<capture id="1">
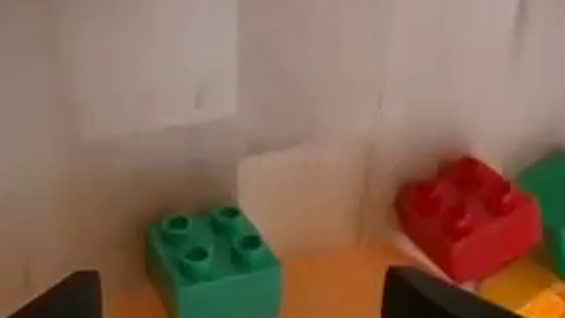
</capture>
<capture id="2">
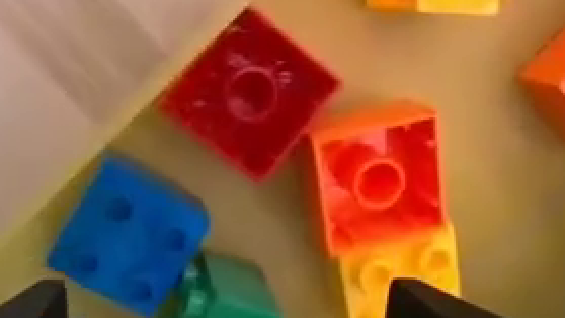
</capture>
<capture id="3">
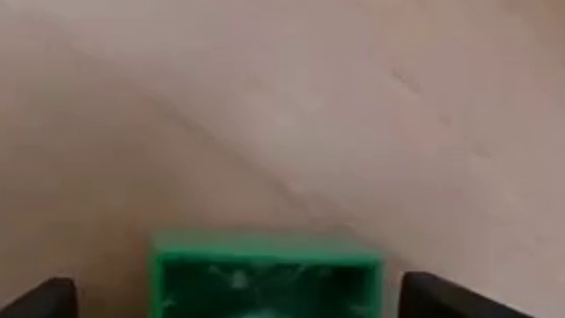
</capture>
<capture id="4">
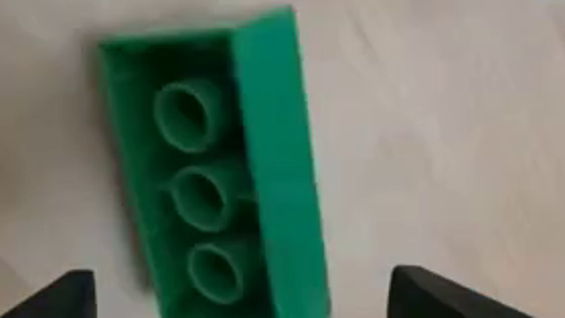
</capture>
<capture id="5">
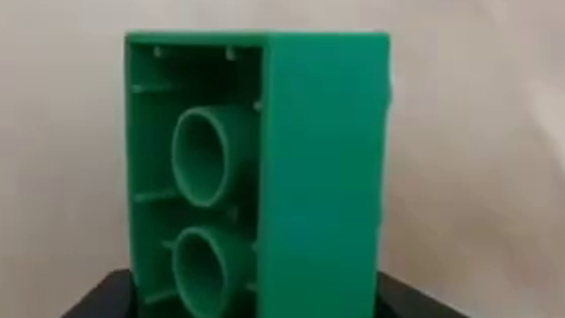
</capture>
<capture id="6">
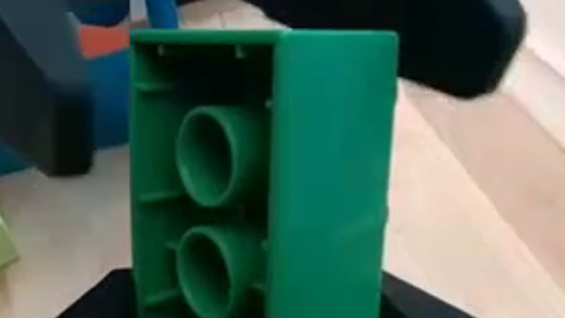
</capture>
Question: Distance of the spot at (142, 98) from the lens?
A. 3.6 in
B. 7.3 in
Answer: A

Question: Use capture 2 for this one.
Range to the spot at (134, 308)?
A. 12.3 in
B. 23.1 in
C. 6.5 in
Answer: C

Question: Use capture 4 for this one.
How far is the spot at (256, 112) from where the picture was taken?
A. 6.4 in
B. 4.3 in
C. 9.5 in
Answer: B

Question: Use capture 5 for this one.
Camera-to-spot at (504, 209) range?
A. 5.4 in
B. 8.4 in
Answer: A

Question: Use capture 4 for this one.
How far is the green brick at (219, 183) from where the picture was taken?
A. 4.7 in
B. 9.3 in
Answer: A

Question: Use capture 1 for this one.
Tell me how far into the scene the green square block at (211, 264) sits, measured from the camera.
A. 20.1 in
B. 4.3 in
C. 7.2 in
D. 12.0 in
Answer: C

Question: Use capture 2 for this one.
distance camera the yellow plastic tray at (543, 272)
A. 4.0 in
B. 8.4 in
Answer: B

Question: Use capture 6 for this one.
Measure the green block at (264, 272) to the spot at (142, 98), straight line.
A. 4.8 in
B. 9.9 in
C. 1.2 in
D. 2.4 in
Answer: C

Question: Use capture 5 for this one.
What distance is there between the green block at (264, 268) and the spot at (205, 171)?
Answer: 0.7 in

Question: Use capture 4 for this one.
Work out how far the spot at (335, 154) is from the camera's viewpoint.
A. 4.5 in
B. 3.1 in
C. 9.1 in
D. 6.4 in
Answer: D

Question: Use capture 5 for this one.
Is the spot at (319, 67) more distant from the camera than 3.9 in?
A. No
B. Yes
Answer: A

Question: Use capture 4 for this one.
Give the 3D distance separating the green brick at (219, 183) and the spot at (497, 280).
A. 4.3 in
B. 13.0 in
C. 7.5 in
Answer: A

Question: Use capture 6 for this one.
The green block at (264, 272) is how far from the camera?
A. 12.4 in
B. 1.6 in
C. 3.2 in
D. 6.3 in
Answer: C

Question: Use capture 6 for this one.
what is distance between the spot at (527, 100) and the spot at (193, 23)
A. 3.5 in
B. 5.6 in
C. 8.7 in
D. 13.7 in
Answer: C

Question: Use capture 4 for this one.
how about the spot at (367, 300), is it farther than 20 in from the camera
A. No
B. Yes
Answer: A

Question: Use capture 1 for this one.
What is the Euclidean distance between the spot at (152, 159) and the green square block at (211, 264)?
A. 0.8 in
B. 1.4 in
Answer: B

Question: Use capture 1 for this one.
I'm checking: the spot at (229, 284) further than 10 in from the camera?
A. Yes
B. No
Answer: B

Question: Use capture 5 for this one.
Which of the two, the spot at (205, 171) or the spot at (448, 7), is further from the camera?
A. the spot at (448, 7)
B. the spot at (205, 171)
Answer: A

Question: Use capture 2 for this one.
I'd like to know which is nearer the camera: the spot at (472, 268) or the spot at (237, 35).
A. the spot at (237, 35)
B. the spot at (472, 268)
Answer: A

